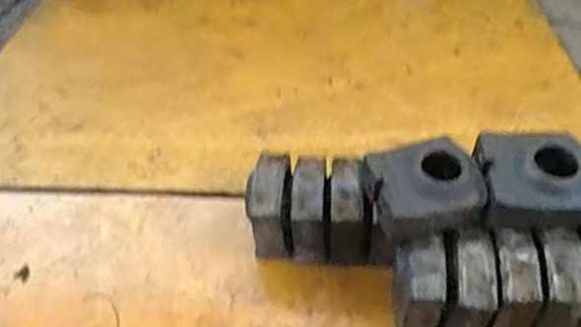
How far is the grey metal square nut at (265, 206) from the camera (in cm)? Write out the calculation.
Edges: (267, 153), (267, 258)
Physical size ≈ 21.5 cm
Size in the image = 258 − 153 = 105 px
Focal length ≈ 550 px
Distance = focal length × physical size / size in the image = 550 × 21.5 / 105 = 112.6 cm
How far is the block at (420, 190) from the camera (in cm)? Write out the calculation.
Edges: (370, 199), (481, 172)
Physical size ≈ 20.2 cm
Size in the image = √((481 − 370)² + (199 − 172)²) = 114 px
Distance = focal length × physical size / size in the image = 550 × 20.2 / 114 = 97.5 cm
